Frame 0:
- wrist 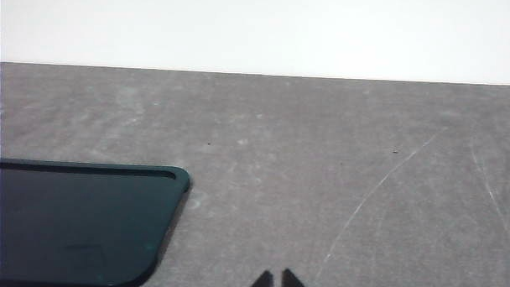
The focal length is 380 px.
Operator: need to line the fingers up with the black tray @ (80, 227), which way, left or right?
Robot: left
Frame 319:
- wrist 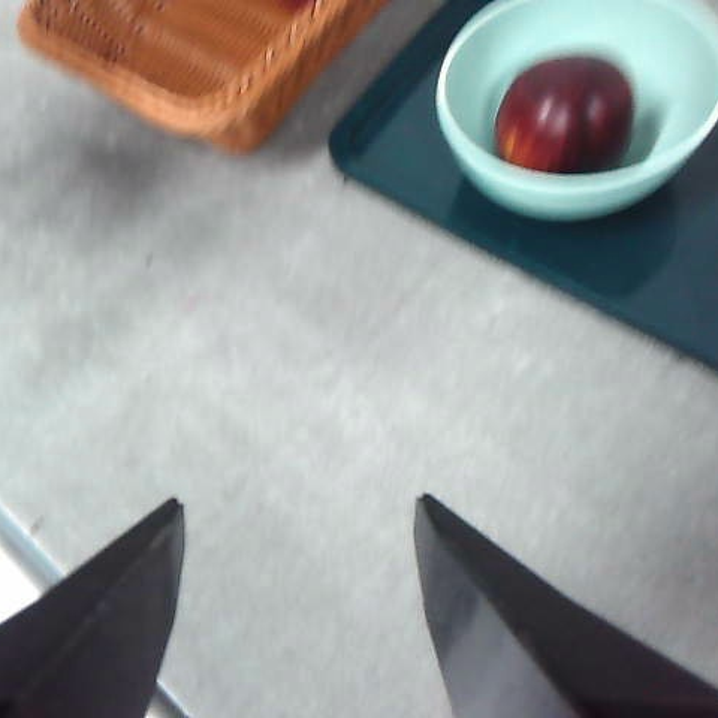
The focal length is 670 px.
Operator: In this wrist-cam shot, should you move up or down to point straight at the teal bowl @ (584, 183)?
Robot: up
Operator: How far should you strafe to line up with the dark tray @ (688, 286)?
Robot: right by 176 mm
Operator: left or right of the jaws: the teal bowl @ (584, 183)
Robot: right
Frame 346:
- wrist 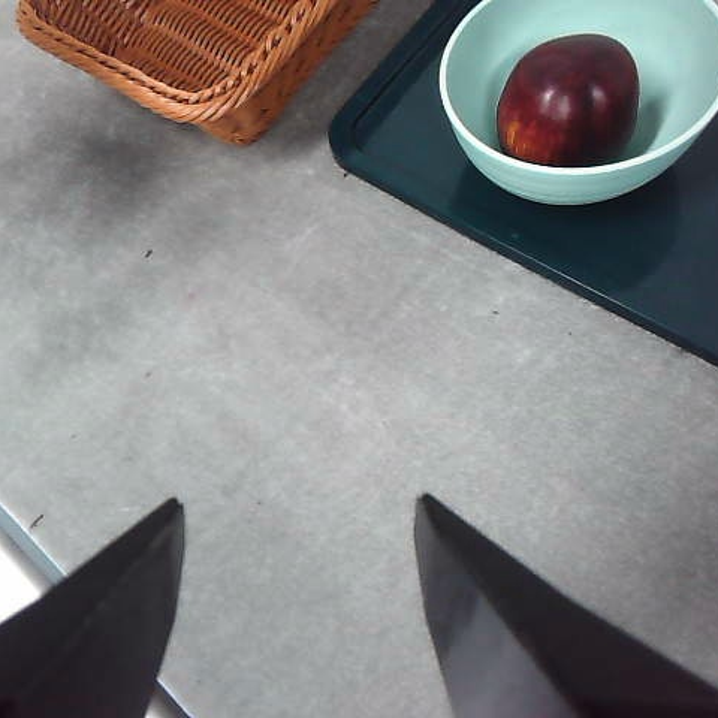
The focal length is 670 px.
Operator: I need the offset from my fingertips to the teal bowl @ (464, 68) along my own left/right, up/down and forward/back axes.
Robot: right by 81 mm; up by 84 mm; forward by 253 mm
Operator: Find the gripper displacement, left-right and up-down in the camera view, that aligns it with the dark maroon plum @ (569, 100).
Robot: right by 119 mm; up by 69 mm
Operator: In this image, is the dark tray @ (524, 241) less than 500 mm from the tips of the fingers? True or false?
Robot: true
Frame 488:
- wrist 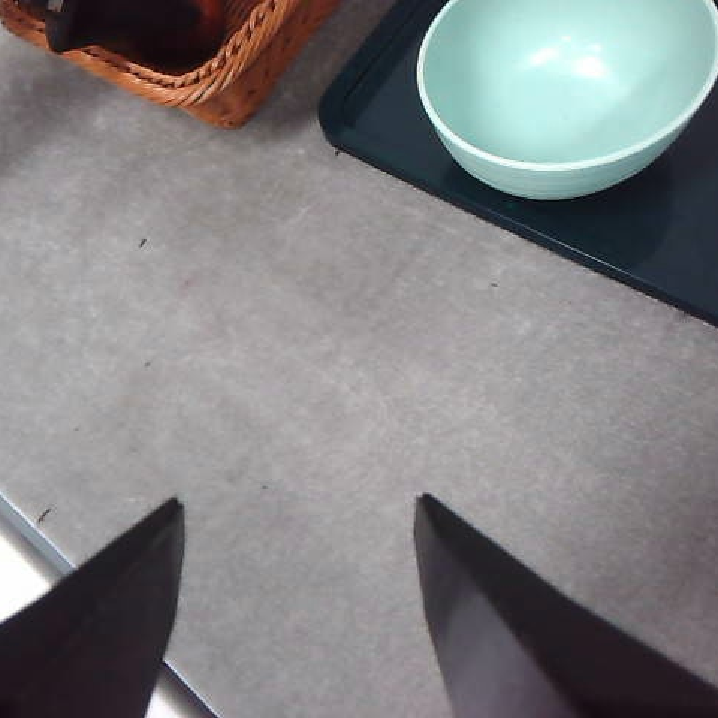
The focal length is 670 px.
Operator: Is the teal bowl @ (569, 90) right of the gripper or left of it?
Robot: right
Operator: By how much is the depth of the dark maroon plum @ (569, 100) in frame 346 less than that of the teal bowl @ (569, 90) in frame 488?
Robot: 45 mm
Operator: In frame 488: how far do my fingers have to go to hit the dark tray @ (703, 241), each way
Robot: right by 177 mm; up by 12 mm; forward by 189 mm
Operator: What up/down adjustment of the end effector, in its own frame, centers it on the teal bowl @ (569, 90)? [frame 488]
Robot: up by 74 mm
